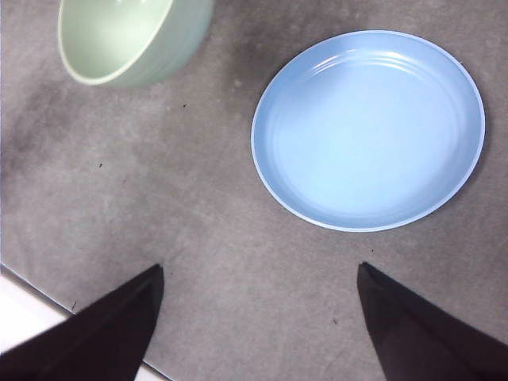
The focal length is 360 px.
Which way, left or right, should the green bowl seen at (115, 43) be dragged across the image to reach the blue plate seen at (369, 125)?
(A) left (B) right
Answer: (B) right
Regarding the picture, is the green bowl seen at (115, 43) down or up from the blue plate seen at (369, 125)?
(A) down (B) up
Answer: (B) up
